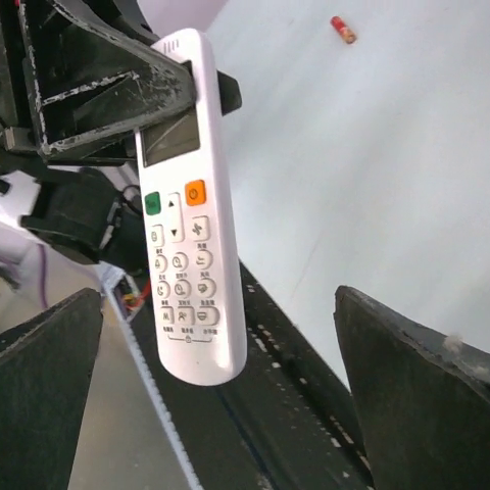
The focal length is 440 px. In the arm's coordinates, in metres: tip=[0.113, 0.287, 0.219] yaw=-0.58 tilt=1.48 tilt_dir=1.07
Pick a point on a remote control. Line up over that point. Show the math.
Remote control: at (181, 160)
Where the gripper would land: (436, 400)
Error right in the image: about -0.009 m
Error up in the image: about 0.059 m
Image right, in the arm's axes = (cos(yaw), sin(yaw)) = (cos(-0.58), sin(-0.58)) = (0.836, -0.548)
Image up, in the arm's axes = (-sin(yaw), cos(yaw)) = (0.548, 0.836)
Move = error right * image right + error up * image up = -0.009 * (0.836, -0.548) + 0.059 * (0.548, 0.836) = (0.025, 0.054) m
Target = tip + move = (0.113, 0.287) + (0.025, 0.054) = (0.138, 0.341) m
Distance to move = sqrt(0.025^2 + 0.054^2) = 0.060 m
Lined up before the move (within 0.02 m)? 0.060 >= 0.02, so no
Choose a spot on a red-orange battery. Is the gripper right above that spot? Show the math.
Red-orange battery: at (337, 22)
Where the gripper would land: (436, 400)
Error right in the image: about 0.006 m (as if seen from straight overhead; perspective puts the point's pixel left of the landing spot)
Error up in the image: about 0.376 m
Image right, in the arm's axes = (cos(yaw), sin(yaw)) = (cos(-0.58), sin(-0.58)) = (0.836, -0.548)
Image up, in the arm's axes = (-sin(yaw), cos(yaw)) = (0.548, 0.836)
Move = error right * image right + error up * image up = 0.006 * (0.836, -0.548) + 0.376 * (0.548, 0.836) = (0.211, 0.311) m
Target = tip + move = (0.113, 0.287) + (0.211, 0.311) = (0.324, 0.598) m
Distance to move = sqrt(0.211^2 + 0.311^2) = 0.376 m
Lined up (within 0.02 m)? 0.376 >= 0.02, so no
